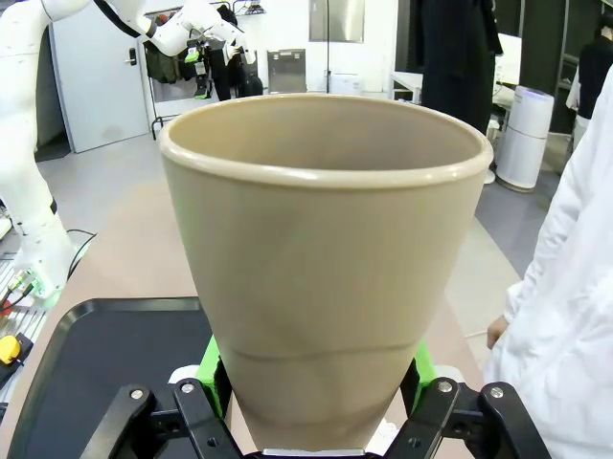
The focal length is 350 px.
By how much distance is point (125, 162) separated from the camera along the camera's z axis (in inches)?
119.37

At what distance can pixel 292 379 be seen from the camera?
0.08 metres

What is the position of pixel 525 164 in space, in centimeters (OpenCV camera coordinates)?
(176.0, -60.3, 244.5)

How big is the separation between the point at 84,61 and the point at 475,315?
4.27 m

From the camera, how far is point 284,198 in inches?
2.09

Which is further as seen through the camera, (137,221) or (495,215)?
(495,215)

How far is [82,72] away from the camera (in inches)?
116.90

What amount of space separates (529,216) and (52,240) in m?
2.73

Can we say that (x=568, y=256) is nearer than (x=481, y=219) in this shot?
Yes

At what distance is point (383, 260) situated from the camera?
6.1 centimetres

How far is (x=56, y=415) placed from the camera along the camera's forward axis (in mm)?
290

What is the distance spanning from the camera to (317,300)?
0.07 meters

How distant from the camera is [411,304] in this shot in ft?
0.24

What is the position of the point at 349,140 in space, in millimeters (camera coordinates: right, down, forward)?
(13, -34, 116)

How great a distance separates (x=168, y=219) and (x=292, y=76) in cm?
337.5

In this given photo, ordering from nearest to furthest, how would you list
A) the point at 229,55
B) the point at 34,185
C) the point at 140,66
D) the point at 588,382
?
the point at 588,382, the point at 34,185, the point at 229,55, the point at 140,66

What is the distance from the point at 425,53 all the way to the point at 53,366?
2.17 m

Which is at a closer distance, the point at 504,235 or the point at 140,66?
the point at 504,235

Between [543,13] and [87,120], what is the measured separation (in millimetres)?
5951

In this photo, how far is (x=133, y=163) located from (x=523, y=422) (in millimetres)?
3510

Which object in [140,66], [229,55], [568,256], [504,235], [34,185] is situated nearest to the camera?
[568,256]

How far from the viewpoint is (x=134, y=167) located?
2904mm

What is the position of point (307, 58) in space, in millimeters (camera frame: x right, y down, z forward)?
(-36, -1940, 3422)
